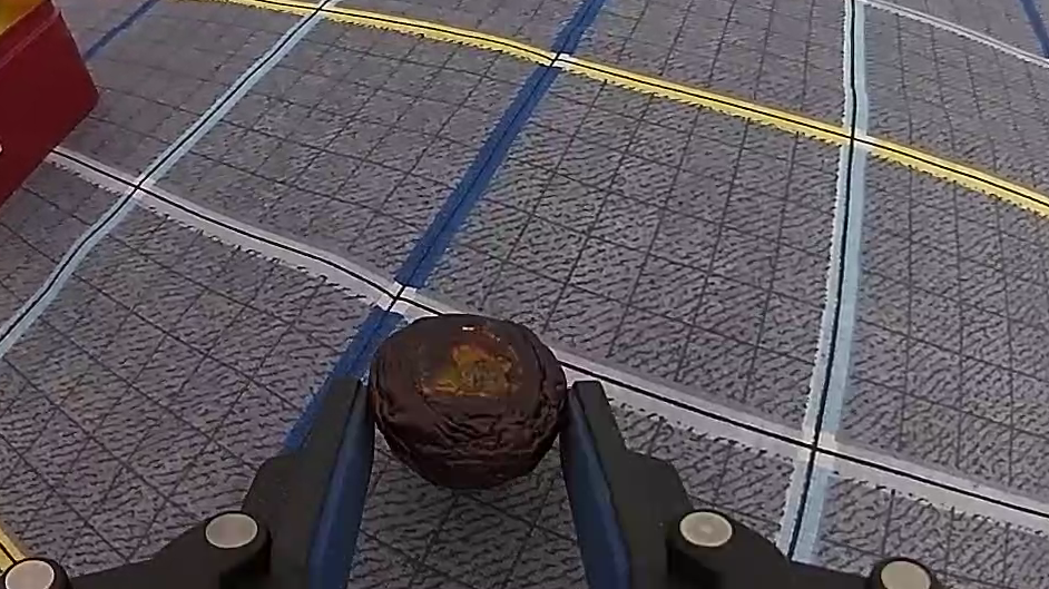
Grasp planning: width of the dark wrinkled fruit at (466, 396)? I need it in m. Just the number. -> 0.034
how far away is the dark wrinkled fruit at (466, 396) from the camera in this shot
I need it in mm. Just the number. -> 111
